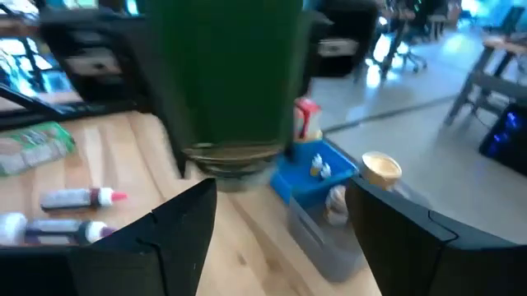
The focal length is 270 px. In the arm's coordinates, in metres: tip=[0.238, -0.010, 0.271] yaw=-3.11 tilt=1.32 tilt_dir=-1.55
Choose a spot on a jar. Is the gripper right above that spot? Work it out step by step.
Jar: at (231, 82)
Spot straight below the gripper: (288, 192)
Offset right in the picture ~ -0.022 m
Offset up in the picture ~ 0.001 m
Picture right, in the arm's axes = (cos(yaw), sin(yaw)) = (cos(-3.11), sin(-3.11)) = (-1.000, -0.032)
Picture up, in the arm's axes = (-sin(yaw), cos(yaw)) = (0.032, -1.000)
Move = offset right * picture right + offset up * picture up = -0.022 * (-1.000, -0.032) + 0.001 * (0.032, -1.000) = (0.022, 0.000) m
New position = tip + move = (0.238, -0.010) + (0.022, 0.000) = (0.260, -0.010) m
Length of the move = sqrt(0.022**2 + 0.000**2) = 0.022 m
Lined up (within 0.02 m)? 0.022 >= 0.02, so no
